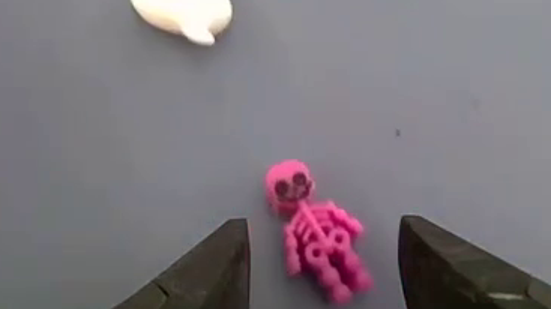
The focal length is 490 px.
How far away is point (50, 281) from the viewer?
0.384ft

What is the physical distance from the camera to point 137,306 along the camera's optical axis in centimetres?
6.5

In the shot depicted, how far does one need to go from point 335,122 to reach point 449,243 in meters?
0.06

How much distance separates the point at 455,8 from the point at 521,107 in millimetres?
37

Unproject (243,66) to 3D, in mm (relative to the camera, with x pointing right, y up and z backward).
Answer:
(-9, 25, -140)

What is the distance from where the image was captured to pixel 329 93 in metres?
0.14

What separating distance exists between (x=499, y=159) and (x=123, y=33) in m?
0.11

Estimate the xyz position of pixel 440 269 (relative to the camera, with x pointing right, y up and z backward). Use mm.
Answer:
(28, -20, -82)

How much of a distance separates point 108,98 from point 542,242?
12.2 centimetres

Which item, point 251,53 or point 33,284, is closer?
point 33,284

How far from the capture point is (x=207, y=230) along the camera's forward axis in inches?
4.84

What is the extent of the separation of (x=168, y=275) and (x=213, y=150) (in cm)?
5.9

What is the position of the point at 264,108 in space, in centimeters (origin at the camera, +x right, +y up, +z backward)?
(-0.3, 1.3, -13.6)

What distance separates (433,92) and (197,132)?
0.221 ft

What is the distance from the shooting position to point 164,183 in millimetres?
127

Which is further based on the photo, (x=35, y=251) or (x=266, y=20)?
(x=266, y=20)

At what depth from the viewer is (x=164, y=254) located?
0.395 feet

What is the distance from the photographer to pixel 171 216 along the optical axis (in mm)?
124

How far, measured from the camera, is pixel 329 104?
137mm

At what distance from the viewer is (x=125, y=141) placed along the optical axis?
13.0cm
